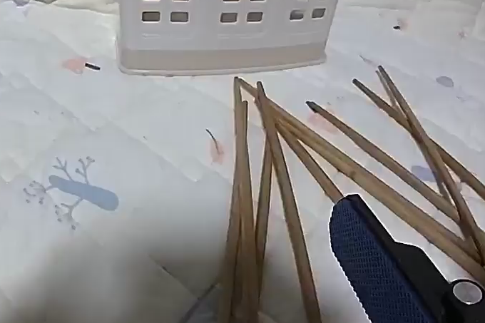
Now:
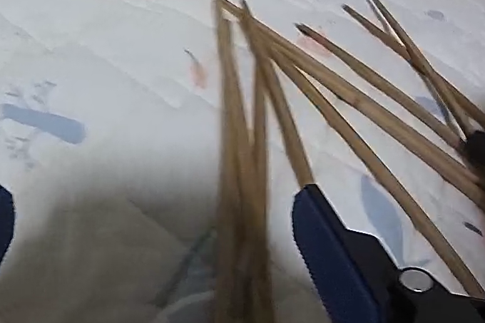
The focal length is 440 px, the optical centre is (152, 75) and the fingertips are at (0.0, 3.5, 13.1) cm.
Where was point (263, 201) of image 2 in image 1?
[259, 261]
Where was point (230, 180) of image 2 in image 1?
[233, 243]
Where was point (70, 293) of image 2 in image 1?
out of view
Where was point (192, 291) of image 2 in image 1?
out of view
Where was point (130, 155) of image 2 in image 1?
[154, 221]
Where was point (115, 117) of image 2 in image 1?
[144, 189]
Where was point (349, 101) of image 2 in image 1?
[347, 173]
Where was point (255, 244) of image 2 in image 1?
[248, 297]
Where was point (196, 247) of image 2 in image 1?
[202, 297]
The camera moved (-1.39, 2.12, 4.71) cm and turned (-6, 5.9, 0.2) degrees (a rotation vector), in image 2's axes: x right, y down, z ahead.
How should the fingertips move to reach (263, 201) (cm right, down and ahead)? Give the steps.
In image 1: (259, 261)
Lens distortion: too large to triangulate
Estimated depth ≈ 19.2 cm
Right of the camera ≈ 5.1 cm
Down from the camera ≈ 5.7 cm
From the fingertips = (right, down, depth) − fingertips = (5.1, 5.7, 19.2) − (0.0, 3.5, 13.1) = (5.1, 2.2, 6.1) cm
Between the fingers? no
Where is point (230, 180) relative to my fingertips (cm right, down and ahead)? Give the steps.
In image 1: (233, 243)
Lens distortion: too large to triangulate
Estimated depth ≈ 20.1 cm
Right of the camera = (x − centre x) × depth ÷ focal length = (230 − 152) × 20.1 ÷ 440 = 3.6 cm
Down from the camera = (y − centre y) × depth ÷ focal length = (180 − 75) × 20.1 ÷ 440 = 4.8 cm
From the fingertips = (right, down, depth) − fingertips = (3.6, 4.8, 20.1) − (0.0, 3.5, 13.1) = (3.6, 1.3, 7.0) cm
Between the fingers? no
